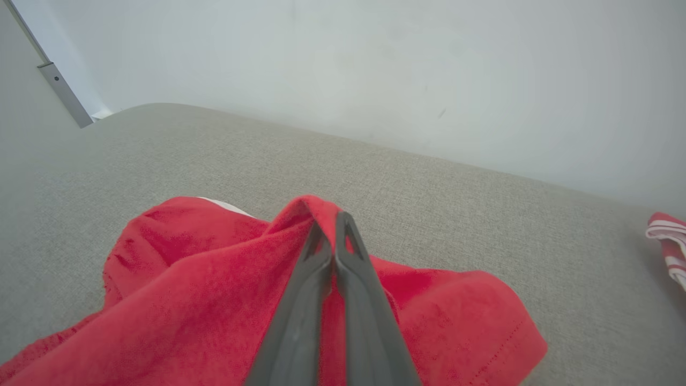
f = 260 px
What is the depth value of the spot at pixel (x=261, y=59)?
around 51.7 centimetres

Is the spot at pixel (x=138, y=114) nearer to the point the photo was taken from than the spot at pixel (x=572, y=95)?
nope

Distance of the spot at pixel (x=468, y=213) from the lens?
around 24.7 centimetres

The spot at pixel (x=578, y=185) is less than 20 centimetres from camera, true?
nope

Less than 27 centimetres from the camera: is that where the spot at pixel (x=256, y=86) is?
nope

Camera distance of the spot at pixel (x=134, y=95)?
around 75.0 centimetres

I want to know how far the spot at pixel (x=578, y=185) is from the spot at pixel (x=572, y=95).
around 14.4 centimetres

